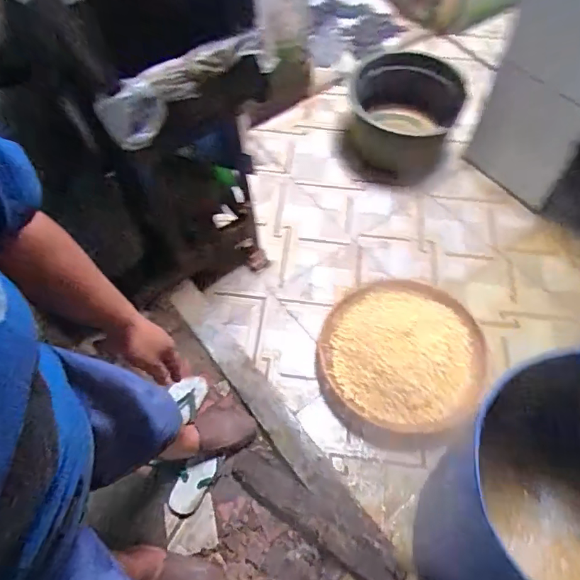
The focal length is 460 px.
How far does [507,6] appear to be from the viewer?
7.289ft

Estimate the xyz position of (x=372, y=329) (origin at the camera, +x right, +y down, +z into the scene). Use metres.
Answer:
(0.275, 0.134, 1.556)

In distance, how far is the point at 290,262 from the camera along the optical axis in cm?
179.2

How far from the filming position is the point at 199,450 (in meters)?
1.25

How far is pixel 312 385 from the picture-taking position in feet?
5.08

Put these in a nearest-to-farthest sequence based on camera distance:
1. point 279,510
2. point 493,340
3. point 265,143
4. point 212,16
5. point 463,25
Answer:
point 212,16, point 279,510, point 493,340, point 265,143, point 463,25

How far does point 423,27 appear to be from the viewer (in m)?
2.40

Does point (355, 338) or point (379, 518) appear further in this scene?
point (355, 338)

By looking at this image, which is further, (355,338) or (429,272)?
(429,272)

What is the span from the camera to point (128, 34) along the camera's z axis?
0.97 metres

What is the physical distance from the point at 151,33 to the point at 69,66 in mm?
345

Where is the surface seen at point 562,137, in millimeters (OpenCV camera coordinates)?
(1005, -564, 1717)

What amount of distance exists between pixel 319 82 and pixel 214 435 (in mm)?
1865

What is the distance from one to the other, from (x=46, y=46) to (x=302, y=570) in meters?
1.47

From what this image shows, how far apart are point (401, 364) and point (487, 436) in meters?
0.48

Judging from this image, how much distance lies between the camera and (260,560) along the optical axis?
3.833 ft

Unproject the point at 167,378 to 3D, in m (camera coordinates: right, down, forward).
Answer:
(-0.182, 0.131, 0.686)

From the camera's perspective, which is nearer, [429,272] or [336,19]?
[429,272]

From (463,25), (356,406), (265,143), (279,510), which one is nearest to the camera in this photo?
(279,510)

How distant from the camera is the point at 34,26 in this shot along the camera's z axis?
1.17m

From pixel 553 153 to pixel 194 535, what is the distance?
1.79 metres

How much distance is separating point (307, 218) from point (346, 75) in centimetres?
80.9

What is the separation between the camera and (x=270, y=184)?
1.97 meters
